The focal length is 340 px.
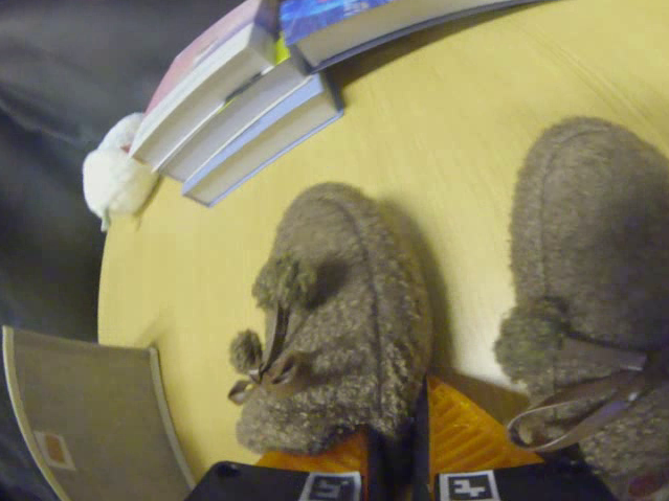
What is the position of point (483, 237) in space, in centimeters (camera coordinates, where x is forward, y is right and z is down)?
(15.9, 7.3, -0.7)

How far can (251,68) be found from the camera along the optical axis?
209 millimetres

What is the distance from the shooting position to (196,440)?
23.9 cm

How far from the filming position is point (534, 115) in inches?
6.26

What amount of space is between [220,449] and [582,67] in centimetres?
40.7

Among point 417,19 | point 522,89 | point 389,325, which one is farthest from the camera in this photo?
point 417,19

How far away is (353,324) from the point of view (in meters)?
0.115

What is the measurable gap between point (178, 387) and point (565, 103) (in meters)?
0.388

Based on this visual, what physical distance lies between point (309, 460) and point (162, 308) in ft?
0.953

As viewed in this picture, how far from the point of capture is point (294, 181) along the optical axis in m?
0.252

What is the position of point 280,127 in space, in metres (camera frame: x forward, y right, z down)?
(0.249, -0.045, -0.108)

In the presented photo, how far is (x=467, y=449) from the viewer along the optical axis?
0.079 metres

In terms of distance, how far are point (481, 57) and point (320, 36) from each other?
11.7 cm

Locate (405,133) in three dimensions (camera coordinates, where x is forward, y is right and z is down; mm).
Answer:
(208, 44, -88)

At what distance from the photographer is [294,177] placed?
0.832 feet

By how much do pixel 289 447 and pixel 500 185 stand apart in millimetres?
165

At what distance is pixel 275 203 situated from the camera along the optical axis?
0.840 ft

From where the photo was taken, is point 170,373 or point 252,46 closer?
point 252,46

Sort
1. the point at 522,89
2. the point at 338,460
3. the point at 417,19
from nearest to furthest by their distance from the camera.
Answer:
the point at 338,460, the point at 522,89, the point at 417,19

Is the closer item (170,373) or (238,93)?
(238,93)

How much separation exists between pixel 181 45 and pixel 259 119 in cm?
49.2

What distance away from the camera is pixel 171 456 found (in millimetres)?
252

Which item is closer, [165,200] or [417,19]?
[417,19]
